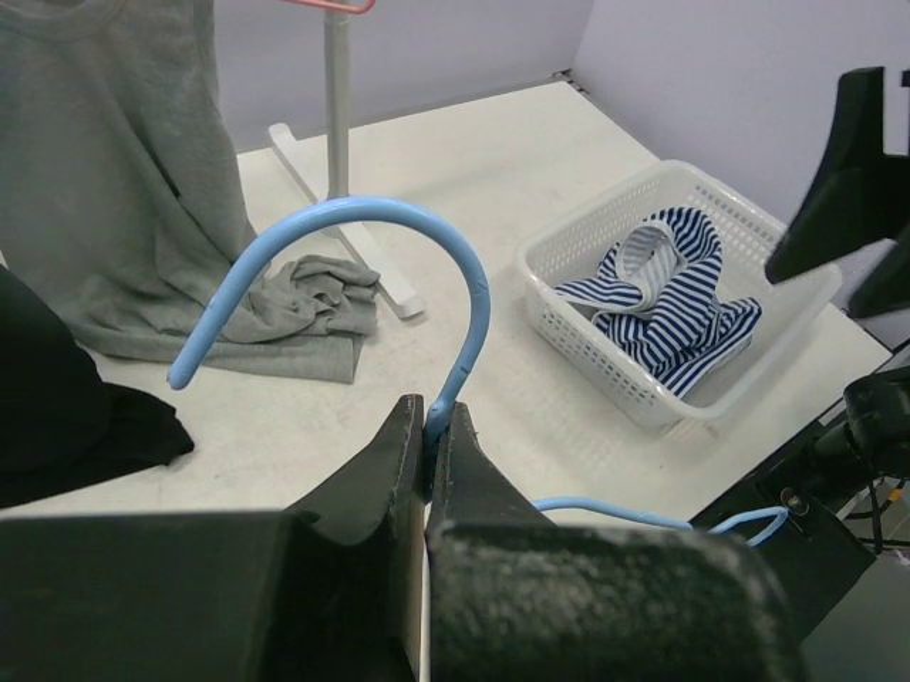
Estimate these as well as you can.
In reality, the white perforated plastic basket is 266 millimetres wide.
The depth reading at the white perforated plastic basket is 663 millimetres.
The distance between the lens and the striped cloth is 582 millimetres.
